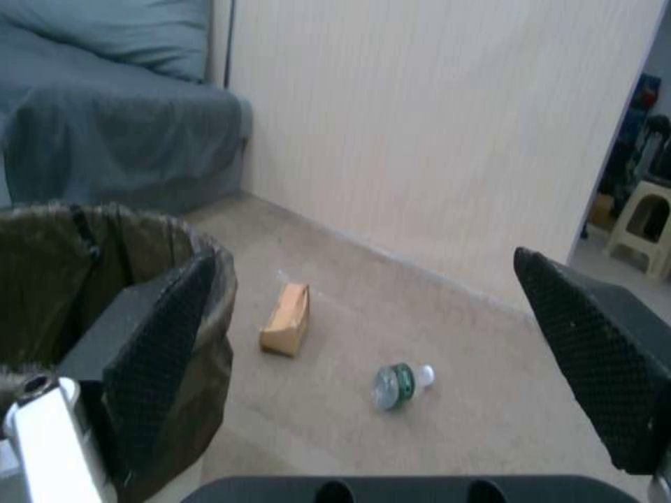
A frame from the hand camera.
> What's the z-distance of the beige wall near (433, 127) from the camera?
1195 mm
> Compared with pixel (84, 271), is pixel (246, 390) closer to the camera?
No
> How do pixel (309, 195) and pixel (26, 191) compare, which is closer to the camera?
Pixel (26, 191)
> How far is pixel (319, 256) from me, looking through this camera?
1190 mm
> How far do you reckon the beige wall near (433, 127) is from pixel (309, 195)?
530 mm
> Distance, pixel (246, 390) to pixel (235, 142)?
892 mm
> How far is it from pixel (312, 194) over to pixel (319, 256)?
302 mm
